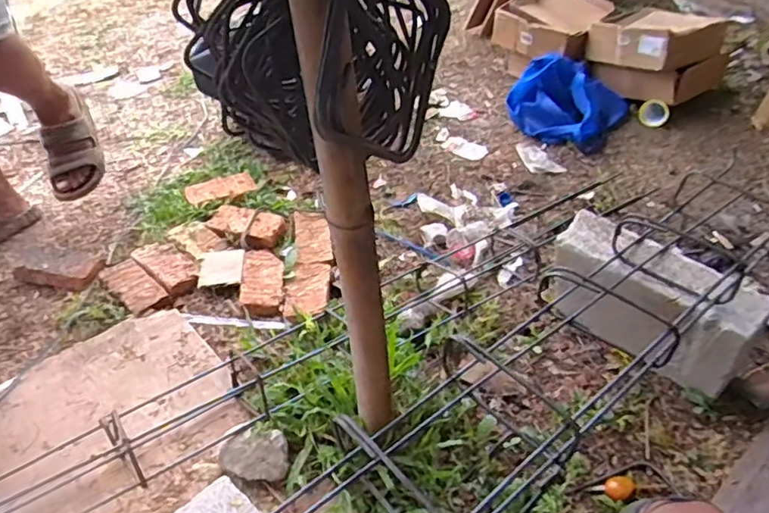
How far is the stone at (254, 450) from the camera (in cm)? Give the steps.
Opposite edges: (218, 453), (288, 453)
True size ~ 10.9 cm
Size in pixels = 288 - 218 = 70 px
Focal length ~ 570 px
Depth = focal length * true size / size in pixels = 570 * 10.9 / 70 = 88.8 cm
